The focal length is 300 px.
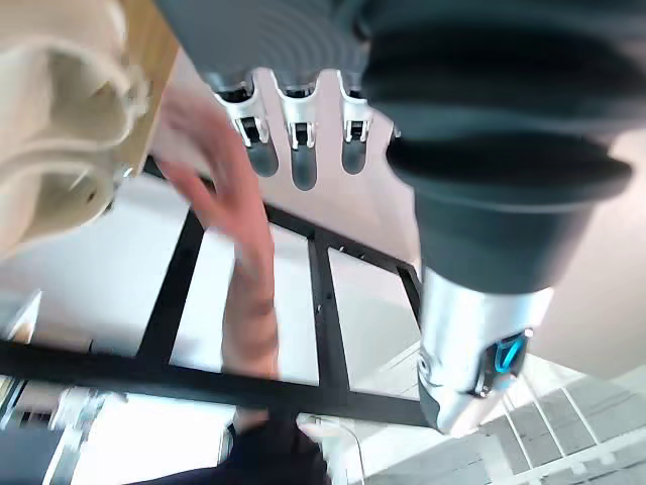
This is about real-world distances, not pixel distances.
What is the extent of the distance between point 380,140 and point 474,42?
1.226ft

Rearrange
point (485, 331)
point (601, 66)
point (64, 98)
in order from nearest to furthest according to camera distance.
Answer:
point (601, 66), point (485, 331), point (64, 98)

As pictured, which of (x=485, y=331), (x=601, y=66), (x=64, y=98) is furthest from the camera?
(x=64, y=98)

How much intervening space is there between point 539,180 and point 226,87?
0.372 ft

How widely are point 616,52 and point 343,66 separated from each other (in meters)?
0.06

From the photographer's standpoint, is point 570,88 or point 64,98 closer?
point 570,88

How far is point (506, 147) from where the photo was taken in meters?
0.04

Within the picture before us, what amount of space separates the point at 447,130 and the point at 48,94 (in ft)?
0.74

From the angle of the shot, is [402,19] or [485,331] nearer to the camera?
[402,19]

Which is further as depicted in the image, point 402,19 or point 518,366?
point 518,366

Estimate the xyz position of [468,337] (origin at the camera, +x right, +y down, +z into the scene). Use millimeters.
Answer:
(46, 29, 102)

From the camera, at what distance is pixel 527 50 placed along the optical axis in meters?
0.04

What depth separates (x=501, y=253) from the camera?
0.07 m

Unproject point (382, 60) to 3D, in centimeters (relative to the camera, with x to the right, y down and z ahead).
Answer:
(0.8, -3.1, 4.9)

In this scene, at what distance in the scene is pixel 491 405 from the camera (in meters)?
0.12

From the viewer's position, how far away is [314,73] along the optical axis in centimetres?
9.5

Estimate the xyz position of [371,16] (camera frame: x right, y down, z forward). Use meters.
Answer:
(0.006, -0.037, 0.048)

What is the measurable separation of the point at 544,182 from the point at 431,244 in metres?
0.03

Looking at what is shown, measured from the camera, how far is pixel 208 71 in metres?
0.07

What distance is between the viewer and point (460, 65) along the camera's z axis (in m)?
0.04

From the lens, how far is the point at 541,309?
0.310 ft

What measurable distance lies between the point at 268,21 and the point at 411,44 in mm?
31

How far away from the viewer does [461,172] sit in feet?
0.15
